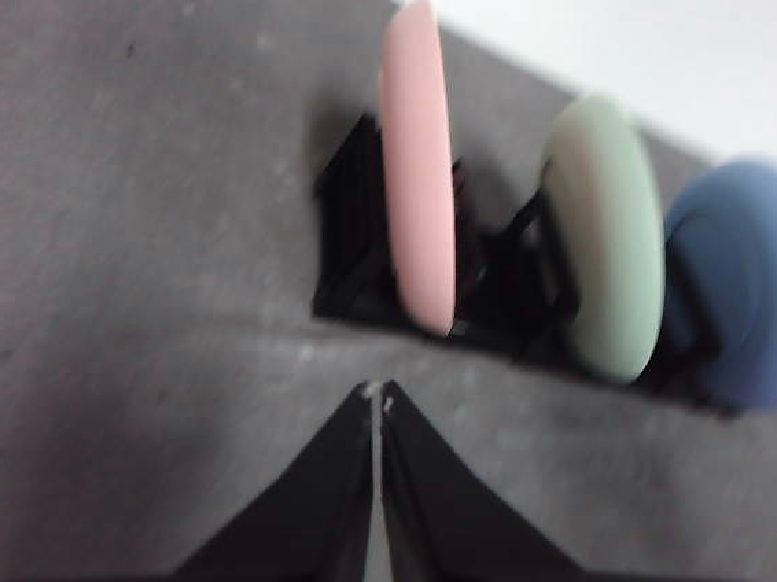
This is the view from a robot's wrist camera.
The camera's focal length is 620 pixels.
**Question:** Am I to the right of the pink plate located at (x=418, y=170), meaning I should slide left?
**Answer:** No

**Question:** How far ahead of the fingertips, in the direction they point, is the pink plate located at (x=418, y=170), in centimetres? Roughly is fine. Just the number.
**Answer:** 18

